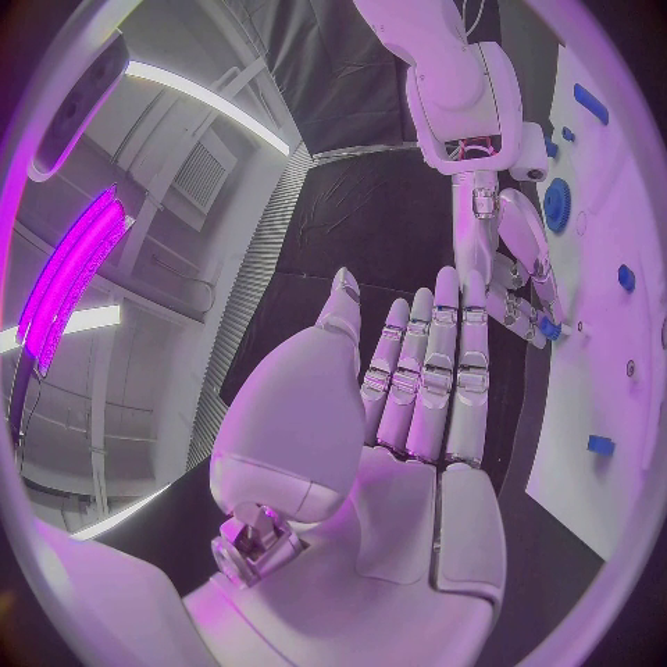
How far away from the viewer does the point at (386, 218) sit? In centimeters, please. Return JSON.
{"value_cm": 86.0}
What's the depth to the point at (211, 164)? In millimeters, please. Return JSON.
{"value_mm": 1498}
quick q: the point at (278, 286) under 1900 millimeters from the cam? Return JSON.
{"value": true}
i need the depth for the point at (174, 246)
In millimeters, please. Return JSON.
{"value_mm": 1502}
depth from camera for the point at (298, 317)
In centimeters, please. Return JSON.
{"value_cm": 96.6}
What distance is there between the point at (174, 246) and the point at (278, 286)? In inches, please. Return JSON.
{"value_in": 61.2}
